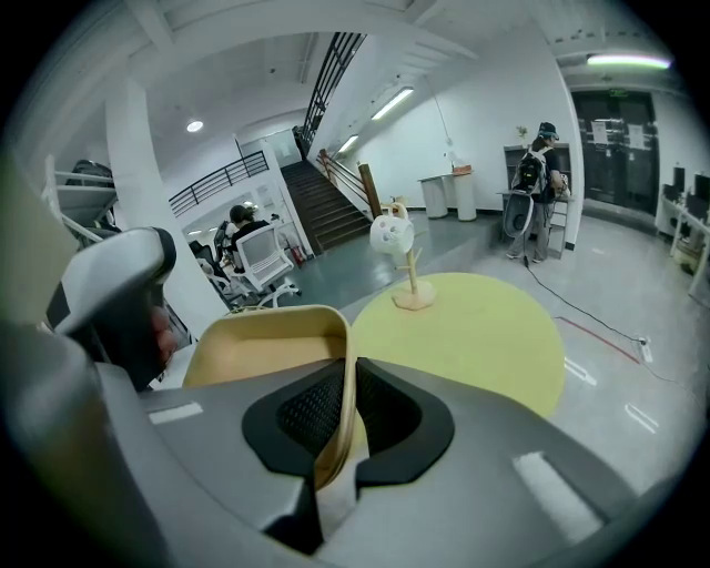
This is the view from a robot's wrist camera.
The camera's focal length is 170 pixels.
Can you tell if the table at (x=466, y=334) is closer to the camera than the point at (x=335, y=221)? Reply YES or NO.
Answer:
YES
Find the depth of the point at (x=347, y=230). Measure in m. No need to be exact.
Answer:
3.26 metres
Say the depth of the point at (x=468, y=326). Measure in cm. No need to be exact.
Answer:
40 centimetres
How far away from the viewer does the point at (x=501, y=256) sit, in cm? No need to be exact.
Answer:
167 centimetres
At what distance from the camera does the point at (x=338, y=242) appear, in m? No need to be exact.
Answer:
3.16 metres
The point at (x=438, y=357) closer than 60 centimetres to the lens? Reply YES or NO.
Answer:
YES
